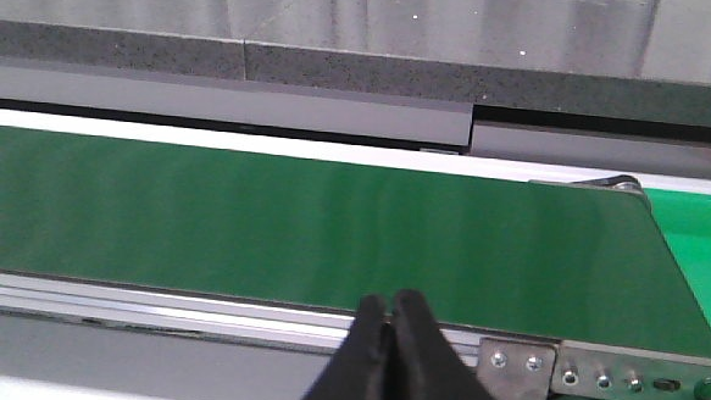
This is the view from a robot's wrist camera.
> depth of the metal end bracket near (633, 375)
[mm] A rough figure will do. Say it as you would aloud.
Two hundred sixty-six millimetres.
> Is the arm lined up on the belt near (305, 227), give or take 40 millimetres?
No.
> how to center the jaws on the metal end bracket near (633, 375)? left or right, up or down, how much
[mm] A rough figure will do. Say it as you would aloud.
Right one hundred five millimetres / down one hundred four millimetres.
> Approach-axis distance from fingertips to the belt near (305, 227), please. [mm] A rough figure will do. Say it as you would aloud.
Two hundred seven millimetres.
